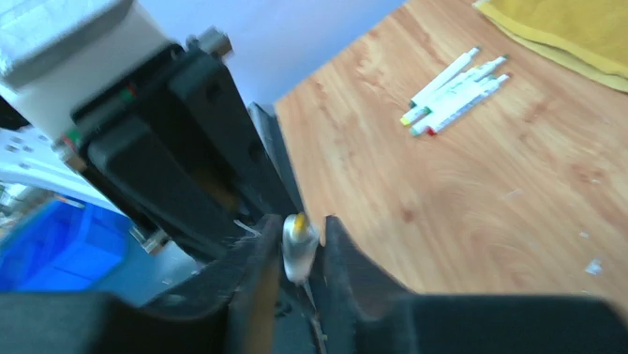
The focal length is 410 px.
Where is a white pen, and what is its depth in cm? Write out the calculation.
Location: (461, 62)
Edge pixels: (411, 106), (478, 47)
Size in pixels = √((478 − 411)² + (106 − 47)²) = 89 px
Real size ≈ 10.9 cm
Depth = focal length × real size ÷ size in pixels = 410 × 10.9 ÷ 89 = 50.2 cm
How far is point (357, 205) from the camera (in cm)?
48.6
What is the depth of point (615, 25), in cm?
39.8
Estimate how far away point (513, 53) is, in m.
0.466
